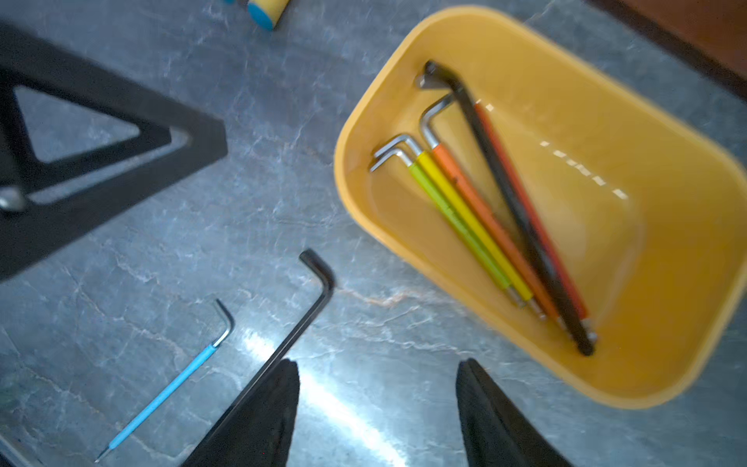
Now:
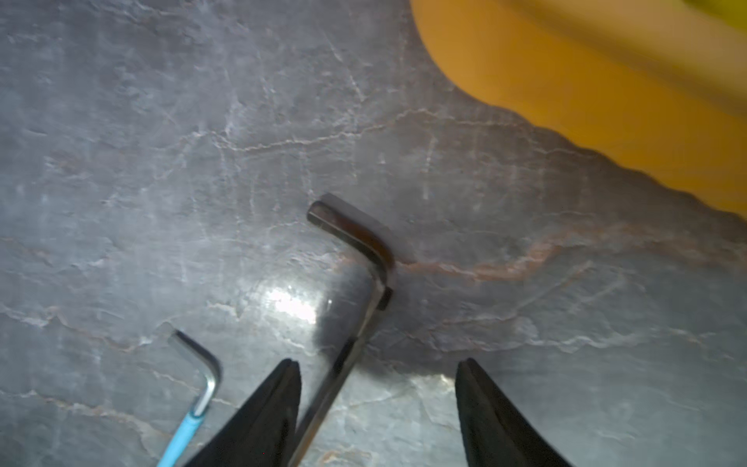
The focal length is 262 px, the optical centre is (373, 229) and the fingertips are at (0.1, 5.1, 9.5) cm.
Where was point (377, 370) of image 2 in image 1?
[313, 340]
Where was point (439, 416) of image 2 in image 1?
[338, 372]
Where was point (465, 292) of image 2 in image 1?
[362, 309]
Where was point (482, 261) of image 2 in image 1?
[372, 295]
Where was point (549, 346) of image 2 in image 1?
[396, 343]
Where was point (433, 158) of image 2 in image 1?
[359, 245]
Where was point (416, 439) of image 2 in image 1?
[325, 383]
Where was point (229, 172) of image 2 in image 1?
[269, 229]
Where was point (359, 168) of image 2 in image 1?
[327, 241]
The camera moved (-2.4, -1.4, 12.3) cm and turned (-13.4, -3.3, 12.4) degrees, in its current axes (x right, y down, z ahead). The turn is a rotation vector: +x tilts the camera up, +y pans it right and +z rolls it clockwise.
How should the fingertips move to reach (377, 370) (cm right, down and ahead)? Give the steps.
Same point in image 1: (313, 340)
Lens distortion: small
Corrected for the turn = (313, 340) rotated by (13.4, 3.3, -12.4) degrees = (349, 281)
Disparity in y = 281 - 370 = -89 px
Pixels from centre = 281 - 229 = 52 px
Depth = (focal length * move down - pixels from centre * move ahead) / disparity = (262 * (-1.4) - 52 * 12.3) / (-89) = (-366.8 - 639.6) / (-89) = -1006.4 / (-89) = 11.3 cm
Right of the camera ≈ 0.2 cm
Down from the camera ≈ 5.7 cm
Offset = (right, down, depth) - fingertips = (0.2, 5.7, 11.3) - (0.1, 5.1, 9.5) = (0.1, 0.6, 1.8) cm
If I closed now, would that point be between the fingertips? maybe
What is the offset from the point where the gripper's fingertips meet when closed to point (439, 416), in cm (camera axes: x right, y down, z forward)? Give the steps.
Same point in image 1: (338, 372)
Lens distortion: small
Corrected for the turn = (338, 372) rotated by (13.4, 3.3, -12.4) degrees = (378, 303)
Disparity in y = 303 - 416 = -113 px
Pixels from centre = 303 - 229 = 74 px
Depth = (focal length * move down - pixels from centre * move ahead) / disparity = (262 * (-1.4) - 74 * 12.3) / (-113) = (-366.8 - 910.2) / (-113) = -1277 / (-113) = 11.3 cm
Right of the camera ≈ 2.8 cm
Down from the camera ≈ 7.6 cm
Offset = (right, down, depth) - fingertips = (2.8, 7.6, 11.3) - (0.1, 5.1, 9.5) = (2.7, 2.5, 1.8) cm
If I closed now, would that point be between the fingertips? no
